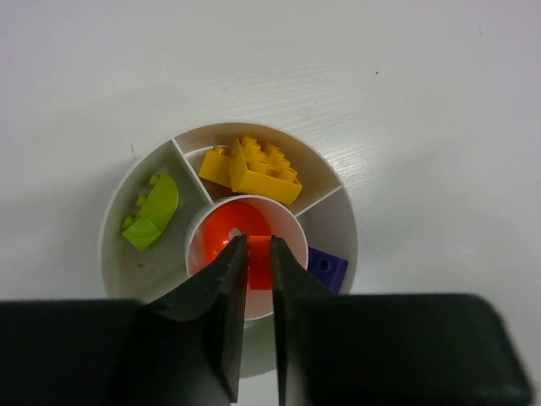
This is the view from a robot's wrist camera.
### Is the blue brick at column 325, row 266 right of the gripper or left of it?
right

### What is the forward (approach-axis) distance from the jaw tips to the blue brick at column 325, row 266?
2.5 centimetres

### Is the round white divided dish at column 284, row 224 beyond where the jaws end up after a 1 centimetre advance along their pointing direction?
yes

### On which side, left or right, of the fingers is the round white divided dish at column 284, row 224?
right

